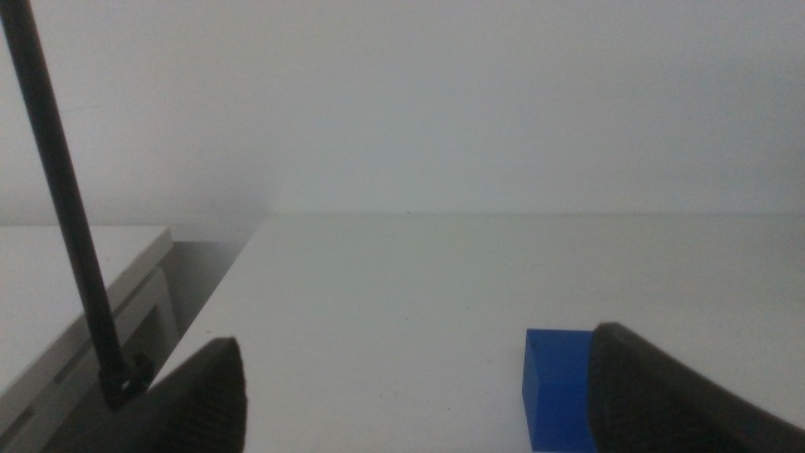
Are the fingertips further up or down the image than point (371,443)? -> up
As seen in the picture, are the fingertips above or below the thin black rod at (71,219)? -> below
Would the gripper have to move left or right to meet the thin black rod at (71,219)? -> left
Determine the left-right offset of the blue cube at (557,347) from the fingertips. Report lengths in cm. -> right 8.6 centimeters
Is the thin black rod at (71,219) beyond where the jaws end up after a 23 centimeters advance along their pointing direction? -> yes
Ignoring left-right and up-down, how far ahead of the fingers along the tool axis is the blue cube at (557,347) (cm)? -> 18.2 centimeters
